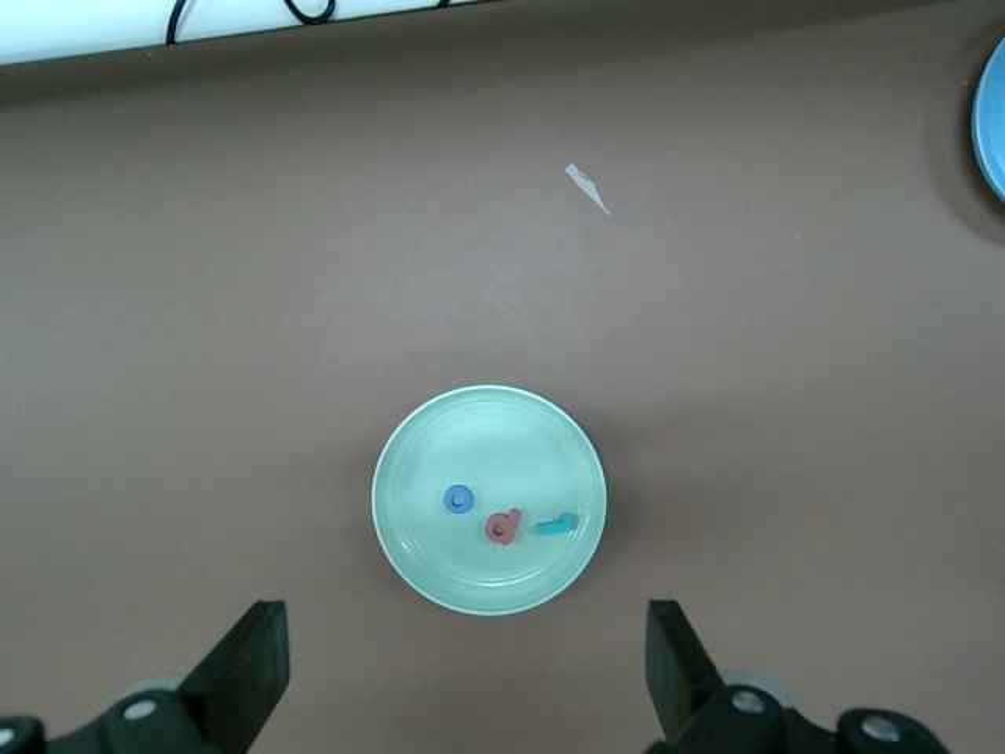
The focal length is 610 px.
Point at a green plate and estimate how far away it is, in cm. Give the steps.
Pixel: (497, 440)
Edge pixels: (372, 500), (605, 500)
Apparent size = 605 - 372 = 233 px
Physical size: about 19.6 cm
Depth = focal length * physical size / apparent size = 610 * 19.6 / 233 = 51.3 cm
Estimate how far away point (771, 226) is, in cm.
51.8
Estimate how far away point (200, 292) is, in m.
0.530
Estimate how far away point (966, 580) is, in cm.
53.5
